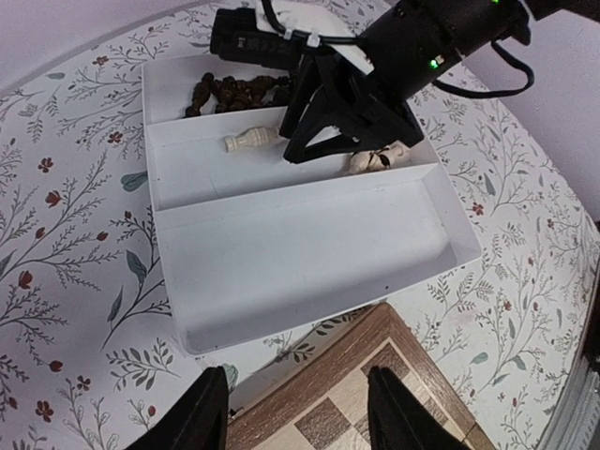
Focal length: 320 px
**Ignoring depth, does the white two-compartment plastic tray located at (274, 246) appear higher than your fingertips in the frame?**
Yes.

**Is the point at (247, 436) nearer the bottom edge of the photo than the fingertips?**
Yes.

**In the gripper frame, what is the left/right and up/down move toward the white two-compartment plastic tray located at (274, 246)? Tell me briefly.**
Move 1.9 cm to the left and 4.1 cm down.

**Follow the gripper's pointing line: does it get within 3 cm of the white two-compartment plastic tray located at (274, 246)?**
No

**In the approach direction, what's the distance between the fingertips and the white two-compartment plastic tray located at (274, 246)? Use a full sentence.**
Moving straight along its axis, the tool tip reaches the level of the white two-compartment plastic tray located at (274, 246) after 15.9 cm.

